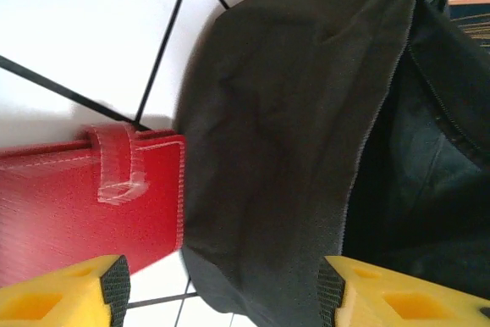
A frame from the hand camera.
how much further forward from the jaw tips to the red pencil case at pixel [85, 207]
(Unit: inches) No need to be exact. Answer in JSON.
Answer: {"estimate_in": 2}
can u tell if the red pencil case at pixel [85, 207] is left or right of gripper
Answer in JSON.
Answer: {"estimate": "left"}
